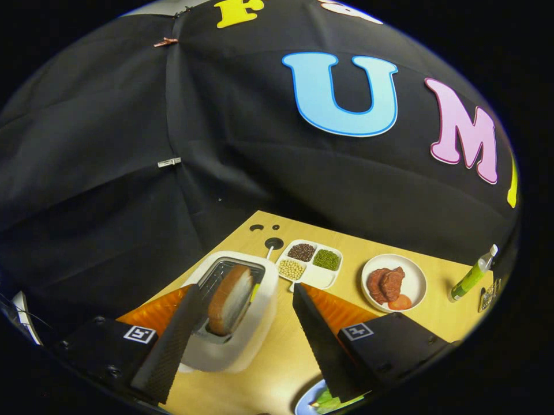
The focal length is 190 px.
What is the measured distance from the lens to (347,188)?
545 mm

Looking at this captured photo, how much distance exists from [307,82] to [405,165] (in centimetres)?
36.8

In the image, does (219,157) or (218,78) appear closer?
(218,78)

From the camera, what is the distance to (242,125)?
577mm

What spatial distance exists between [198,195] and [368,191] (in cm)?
65.8

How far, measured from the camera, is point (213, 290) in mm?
217

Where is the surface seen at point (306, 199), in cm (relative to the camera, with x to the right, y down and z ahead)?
(9.9, -3.0, 63.1)

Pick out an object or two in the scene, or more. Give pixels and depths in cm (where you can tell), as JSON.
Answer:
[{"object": "white divided tray", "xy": [321, 279], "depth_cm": 39.6}, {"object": "blue plate", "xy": [306, 400]}, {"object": "white toaster", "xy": [259, 300], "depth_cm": 20.3}, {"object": "white plate", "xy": [415, 282]}, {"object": "green bottle", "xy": [471, 276]}]

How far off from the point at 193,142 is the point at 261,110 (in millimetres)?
318

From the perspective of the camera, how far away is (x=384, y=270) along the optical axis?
0.40m

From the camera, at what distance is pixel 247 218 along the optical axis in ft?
2.62

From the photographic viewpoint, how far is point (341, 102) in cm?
41.2

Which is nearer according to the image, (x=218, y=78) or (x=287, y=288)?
(x=287, y=288)

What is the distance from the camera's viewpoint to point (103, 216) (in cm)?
44.4

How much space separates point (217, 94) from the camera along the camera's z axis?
53.7 centimetres

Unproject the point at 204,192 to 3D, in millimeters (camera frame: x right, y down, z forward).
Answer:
(-310, -75, 772)

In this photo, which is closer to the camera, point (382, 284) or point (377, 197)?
point (382, 284)

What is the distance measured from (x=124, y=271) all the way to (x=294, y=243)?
671 millimetres
